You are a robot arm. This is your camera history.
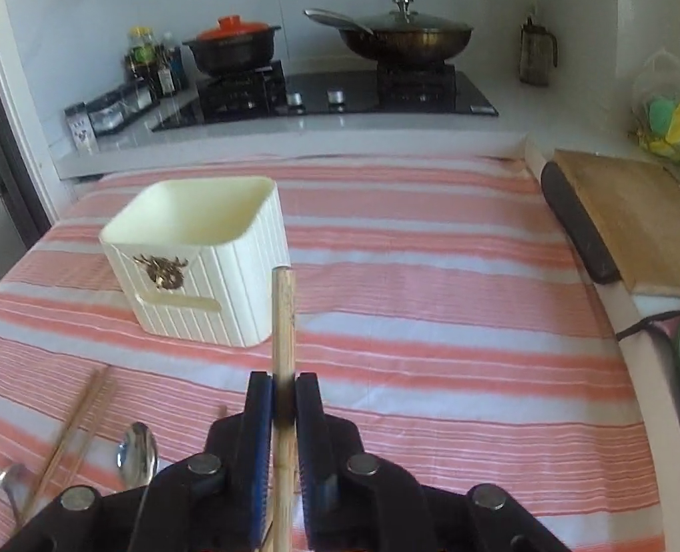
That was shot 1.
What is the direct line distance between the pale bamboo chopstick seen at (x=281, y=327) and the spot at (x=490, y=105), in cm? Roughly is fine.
82 cm
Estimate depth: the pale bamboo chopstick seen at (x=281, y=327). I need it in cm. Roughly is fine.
13 cm
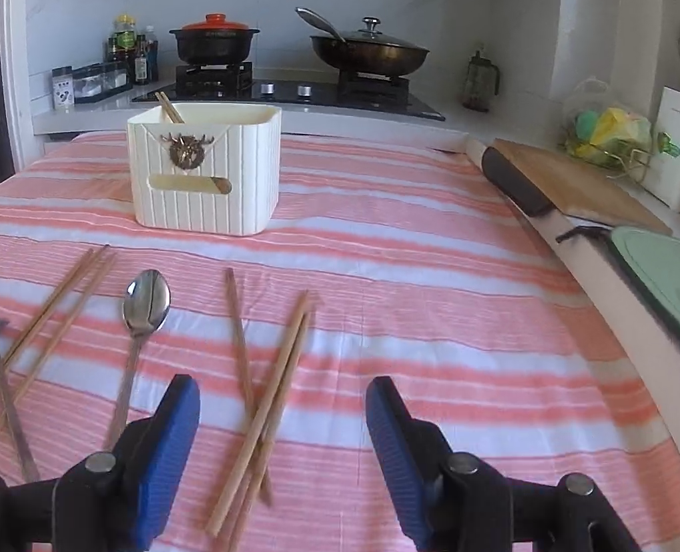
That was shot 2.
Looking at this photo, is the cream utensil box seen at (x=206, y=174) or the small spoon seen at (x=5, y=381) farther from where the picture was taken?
the cream utensil box
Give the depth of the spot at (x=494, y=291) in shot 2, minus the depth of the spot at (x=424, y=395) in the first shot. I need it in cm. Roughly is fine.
6 cm
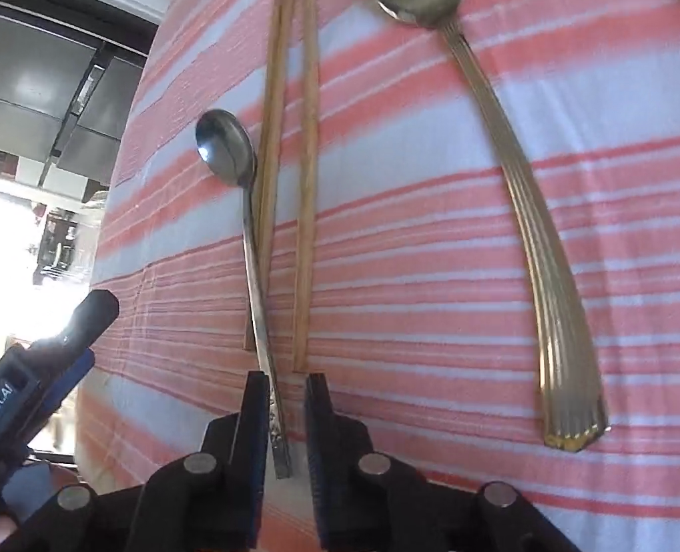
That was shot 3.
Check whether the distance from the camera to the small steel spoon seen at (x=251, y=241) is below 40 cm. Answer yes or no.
yes
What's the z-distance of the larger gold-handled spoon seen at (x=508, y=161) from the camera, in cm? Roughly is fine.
10 cm
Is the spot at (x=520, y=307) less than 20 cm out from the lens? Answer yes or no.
yes
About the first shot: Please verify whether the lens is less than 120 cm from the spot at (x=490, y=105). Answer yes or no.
yes
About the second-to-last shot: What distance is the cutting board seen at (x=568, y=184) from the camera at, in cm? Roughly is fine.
53 cm
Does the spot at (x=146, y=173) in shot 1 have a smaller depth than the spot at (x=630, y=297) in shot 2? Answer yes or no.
no
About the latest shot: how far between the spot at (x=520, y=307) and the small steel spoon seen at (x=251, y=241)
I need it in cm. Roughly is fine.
12 cm
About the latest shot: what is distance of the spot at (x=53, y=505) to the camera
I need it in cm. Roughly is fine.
5 cm
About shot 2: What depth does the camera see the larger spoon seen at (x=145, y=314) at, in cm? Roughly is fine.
30 cm
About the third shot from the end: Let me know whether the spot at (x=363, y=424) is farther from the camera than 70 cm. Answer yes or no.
no
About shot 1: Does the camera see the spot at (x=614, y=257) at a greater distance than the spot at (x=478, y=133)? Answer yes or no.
no
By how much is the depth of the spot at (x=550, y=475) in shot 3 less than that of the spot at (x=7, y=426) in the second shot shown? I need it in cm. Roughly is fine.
11 cm
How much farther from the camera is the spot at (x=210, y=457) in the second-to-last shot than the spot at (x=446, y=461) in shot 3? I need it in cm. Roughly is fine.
12 cm
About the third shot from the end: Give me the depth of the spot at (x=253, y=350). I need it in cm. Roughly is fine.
39 cm
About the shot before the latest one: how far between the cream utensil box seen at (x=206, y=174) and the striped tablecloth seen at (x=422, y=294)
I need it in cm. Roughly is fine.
25 cm
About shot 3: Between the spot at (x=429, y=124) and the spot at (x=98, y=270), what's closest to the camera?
the spot at (x=429, y=124)
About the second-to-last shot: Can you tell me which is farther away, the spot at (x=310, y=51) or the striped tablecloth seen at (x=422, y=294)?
the spot at (x=310, y=51)
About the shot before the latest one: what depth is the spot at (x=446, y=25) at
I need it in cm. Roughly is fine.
117 cm
